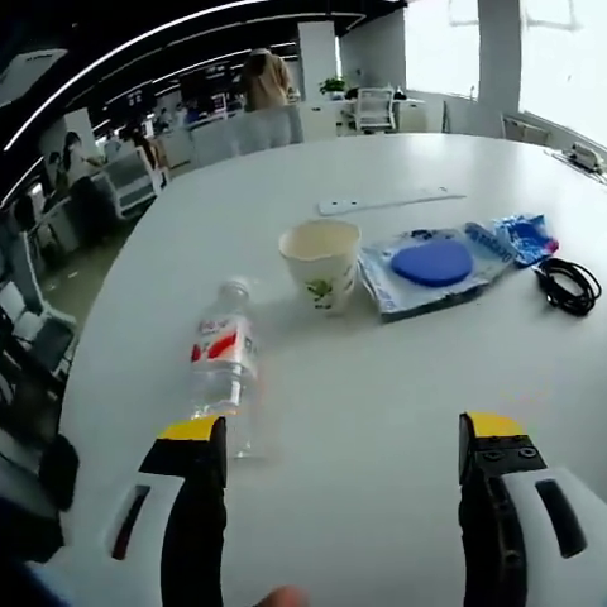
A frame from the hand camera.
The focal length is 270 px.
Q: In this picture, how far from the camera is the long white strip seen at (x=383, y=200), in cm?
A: 44.9cm.
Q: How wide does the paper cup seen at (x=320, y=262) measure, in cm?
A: 6.3cm.
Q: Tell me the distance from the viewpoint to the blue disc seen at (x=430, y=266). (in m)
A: 0.302m.
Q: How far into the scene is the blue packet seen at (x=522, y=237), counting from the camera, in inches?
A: 13.4in.
